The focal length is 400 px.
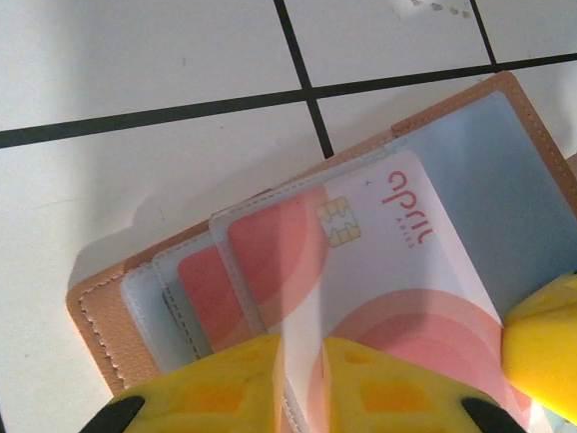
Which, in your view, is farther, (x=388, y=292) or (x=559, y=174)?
(x=559, y=174)

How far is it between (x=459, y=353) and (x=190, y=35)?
4.42 inches

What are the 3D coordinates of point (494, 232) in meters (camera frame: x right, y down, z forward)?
(0.063, 0.005, 0.119)

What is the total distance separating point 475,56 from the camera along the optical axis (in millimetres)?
167

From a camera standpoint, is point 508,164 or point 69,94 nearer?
point 69,94

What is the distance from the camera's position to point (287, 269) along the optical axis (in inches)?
3.76

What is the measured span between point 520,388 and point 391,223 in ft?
0.164

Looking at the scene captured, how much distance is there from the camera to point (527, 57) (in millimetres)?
184

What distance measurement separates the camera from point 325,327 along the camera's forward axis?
0.312 ft

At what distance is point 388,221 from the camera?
0.332 ft

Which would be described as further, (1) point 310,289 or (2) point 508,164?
(2) point 508,164

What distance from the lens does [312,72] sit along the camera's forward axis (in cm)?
12.9

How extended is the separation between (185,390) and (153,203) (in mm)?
50

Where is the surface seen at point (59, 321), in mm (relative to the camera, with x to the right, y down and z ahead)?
(-51, 24, 89)

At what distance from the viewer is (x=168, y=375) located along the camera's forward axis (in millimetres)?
72

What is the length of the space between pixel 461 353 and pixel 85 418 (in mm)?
89

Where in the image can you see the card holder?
[456,190]

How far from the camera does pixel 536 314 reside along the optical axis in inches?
3.73
